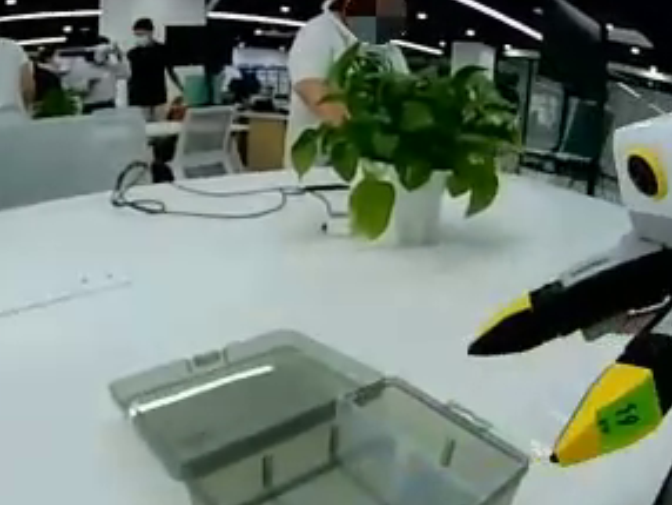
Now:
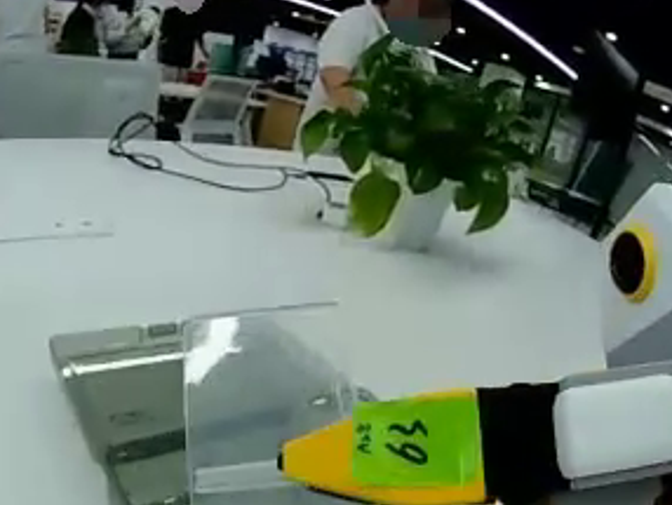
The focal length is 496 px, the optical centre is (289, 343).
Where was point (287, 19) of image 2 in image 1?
[252, 38]
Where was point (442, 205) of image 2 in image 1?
[437, 195]
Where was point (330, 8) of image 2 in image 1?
[290, 19]
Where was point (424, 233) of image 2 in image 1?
[425, 225]
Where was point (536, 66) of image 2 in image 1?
[502, 36]
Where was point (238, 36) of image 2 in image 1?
[208, 65]
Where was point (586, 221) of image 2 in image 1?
[581, 179]
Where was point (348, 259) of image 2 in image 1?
[359, 263]
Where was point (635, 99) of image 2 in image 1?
[604, 48]
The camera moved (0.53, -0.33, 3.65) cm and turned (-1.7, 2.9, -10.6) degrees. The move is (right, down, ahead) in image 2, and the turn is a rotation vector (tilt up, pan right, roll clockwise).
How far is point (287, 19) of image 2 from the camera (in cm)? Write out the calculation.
In image 1: (252, 38)
Lens distortion: too large to triangulate
Depth by eye ≈ 489.4 cm
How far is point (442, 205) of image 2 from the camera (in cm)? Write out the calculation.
In image 1: (437, 195)
Lens distortion: too large to triangulate
Depth by eye ≈ 71.5 cm
